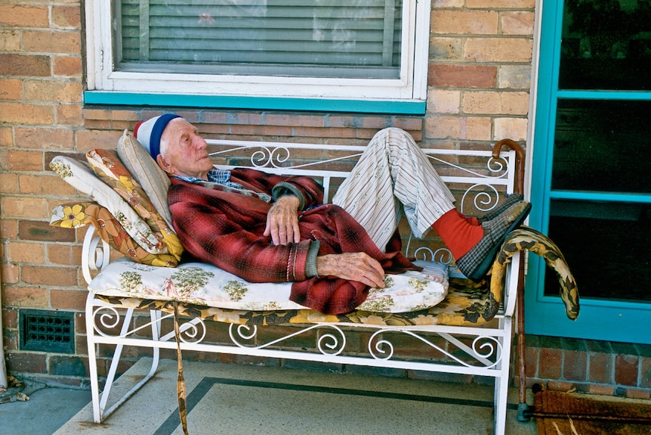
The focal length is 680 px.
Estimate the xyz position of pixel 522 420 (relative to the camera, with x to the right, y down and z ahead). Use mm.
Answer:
(710, 730, 2445)

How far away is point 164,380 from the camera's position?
9.25ft

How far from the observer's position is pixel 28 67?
2.95m

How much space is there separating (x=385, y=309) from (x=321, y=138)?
100 cm

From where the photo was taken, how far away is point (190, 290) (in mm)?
2184

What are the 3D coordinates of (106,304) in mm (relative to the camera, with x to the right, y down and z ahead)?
(-738, 293, 2287)

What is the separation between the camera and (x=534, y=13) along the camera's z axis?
104 inches

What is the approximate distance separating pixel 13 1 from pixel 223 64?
92 cm

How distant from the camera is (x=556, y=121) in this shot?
2.81 metres

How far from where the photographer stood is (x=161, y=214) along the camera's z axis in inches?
92.7

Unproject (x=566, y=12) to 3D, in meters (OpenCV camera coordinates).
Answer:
(0.98, -0.83, 2.75)

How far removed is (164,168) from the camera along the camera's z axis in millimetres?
2588

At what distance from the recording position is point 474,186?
2.74m

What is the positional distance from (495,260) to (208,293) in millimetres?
908

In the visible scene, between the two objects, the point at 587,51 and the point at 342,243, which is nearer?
the point at 342,243

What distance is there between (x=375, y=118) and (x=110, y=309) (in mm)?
1481

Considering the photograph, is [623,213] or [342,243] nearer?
[342,243]

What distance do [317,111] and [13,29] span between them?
1366mm

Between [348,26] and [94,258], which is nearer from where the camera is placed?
[94,258]

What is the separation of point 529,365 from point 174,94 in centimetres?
188

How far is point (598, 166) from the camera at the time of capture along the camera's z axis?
2812 millimetres
